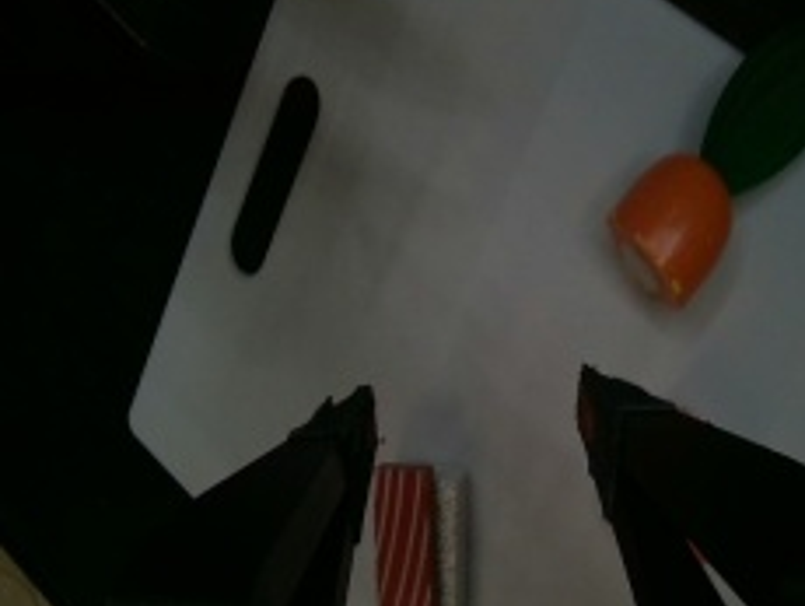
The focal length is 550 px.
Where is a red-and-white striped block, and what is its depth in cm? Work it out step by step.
Pixel: (407, 495)
Edge pixels: (379, 583), (435, 583)
Apparent size = 435 - 379 = 56 px
True size ≈ 2.6 cm
Distance = focal length · true size / apparent size = 550 · 2.6 / 56 = 25.5 cm
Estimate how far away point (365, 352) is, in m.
0.268
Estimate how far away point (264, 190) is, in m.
0.281
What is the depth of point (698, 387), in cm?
22.4
